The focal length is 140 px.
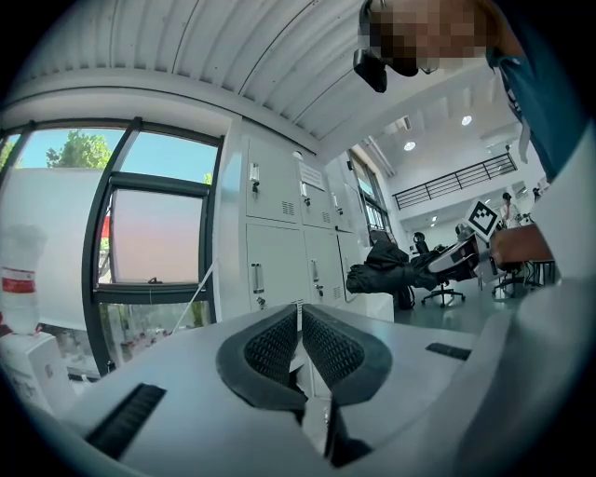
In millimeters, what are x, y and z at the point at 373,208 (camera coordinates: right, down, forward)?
(2560, -952, 4351)

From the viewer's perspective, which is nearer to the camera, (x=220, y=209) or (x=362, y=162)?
(x=220, y=209)

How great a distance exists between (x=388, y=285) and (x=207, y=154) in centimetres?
179.4

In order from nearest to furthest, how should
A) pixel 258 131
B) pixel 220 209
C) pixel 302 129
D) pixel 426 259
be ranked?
pixel 426 259 < pixel 220 209 < pixel 258 131 < pixel 302 129

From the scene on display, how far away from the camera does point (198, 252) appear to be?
1.032m

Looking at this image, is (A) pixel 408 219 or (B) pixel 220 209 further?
(A) pixel 408 219

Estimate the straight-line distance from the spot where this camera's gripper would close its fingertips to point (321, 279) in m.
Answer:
0.650

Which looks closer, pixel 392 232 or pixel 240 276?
pixel 240 276

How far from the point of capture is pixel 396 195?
20.024 ft

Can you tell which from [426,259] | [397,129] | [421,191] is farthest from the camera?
[421,191]

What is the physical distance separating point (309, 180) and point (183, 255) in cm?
113.4

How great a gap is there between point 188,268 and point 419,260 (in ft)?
4.508

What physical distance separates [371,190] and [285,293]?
5368 mm

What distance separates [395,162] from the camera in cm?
588.6

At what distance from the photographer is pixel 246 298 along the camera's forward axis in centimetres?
45.5

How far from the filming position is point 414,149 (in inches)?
198.41

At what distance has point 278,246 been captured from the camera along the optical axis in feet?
1.955

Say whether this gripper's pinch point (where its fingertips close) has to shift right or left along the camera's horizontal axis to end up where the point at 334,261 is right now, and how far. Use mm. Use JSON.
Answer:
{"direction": "right", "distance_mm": 217}

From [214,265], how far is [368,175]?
6075mm

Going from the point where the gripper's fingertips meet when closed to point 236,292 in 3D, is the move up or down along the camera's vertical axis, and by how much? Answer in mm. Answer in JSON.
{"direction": "down", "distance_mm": 157}

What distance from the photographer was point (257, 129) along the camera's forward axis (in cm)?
134.2

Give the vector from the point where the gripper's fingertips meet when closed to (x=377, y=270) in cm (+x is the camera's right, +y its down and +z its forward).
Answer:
(18.4, 2.9, 19.7)

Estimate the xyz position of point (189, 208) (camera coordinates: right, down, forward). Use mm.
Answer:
(-959, -250, 1052)

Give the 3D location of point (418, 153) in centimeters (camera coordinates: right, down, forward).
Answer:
(582.8, -402.5, 494.1)

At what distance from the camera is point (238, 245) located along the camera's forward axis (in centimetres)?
48.3

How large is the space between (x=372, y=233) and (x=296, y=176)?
2354mm

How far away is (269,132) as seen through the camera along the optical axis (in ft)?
4.768
